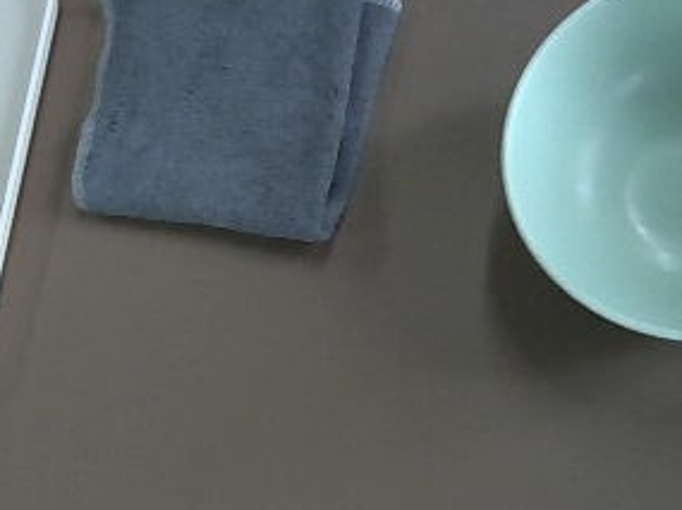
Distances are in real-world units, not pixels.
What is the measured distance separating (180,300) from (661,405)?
0.670ft

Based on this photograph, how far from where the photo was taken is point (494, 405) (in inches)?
17.02

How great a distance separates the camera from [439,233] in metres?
0.455

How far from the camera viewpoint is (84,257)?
1.630ft

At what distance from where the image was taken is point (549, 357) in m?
0.431

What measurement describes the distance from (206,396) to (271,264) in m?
0.062

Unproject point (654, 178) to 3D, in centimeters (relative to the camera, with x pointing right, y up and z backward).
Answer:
(12.1, 2.9, -42.8)

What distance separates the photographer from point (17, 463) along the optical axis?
48.2cm

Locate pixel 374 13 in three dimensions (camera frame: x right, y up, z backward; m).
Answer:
(0.014, 0.104, -0.480)

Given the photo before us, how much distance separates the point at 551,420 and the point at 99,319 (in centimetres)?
20.1

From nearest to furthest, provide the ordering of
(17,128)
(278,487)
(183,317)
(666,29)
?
(666,29) < (278,487) < (183,317) < (17,128)

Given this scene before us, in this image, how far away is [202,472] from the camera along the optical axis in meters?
0.458

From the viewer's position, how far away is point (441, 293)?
449 millimetres

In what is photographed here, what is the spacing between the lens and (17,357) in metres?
0.494

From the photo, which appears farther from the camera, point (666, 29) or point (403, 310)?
point (403, 310)

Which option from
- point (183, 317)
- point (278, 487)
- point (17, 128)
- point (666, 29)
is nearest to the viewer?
point (666, 29)

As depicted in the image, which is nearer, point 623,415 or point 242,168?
point 623,415

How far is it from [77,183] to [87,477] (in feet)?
0.425

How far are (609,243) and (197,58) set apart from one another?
0.658ft

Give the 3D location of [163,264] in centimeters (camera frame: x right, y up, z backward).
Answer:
(-7.8, -0.4, -48.5)

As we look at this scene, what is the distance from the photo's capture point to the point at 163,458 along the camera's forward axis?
18.29 inches

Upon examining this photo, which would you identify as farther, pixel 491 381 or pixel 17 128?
pixel 17 128

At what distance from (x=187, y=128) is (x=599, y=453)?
22.3 cm
